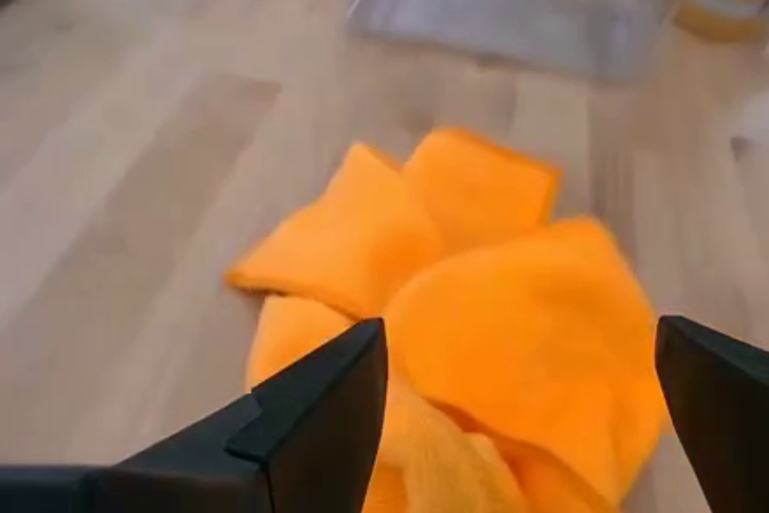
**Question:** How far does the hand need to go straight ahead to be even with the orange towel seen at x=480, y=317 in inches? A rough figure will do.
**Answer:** 3 inches from the fingertips.

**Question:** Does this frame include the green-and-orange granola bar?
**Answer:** No.

